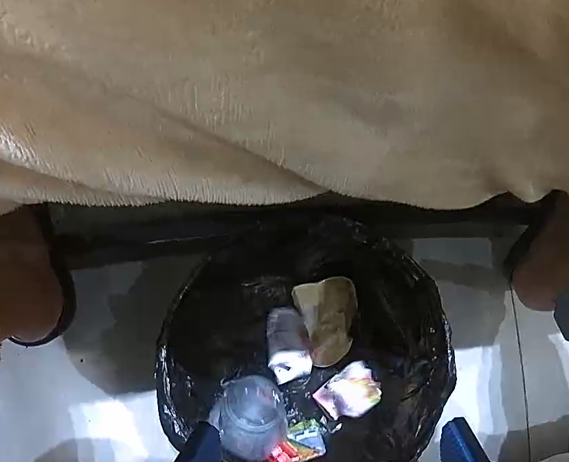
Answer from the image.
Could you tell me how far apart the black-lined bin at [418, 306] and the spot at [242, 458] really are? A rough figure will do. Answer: 22 centimeters
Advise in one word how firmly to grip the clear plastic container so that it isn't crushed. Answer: Gently
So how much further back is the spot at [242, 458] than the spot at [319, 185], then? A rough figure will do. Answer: 17 centimeters
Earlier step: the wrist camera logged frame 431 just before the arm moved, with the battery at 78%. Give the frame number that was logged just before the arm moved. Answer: Frame 431
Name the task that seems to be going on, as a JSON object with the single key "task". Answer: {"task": "putting trash in a bin"}
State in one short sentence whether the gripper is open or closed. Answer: The gripper is open.
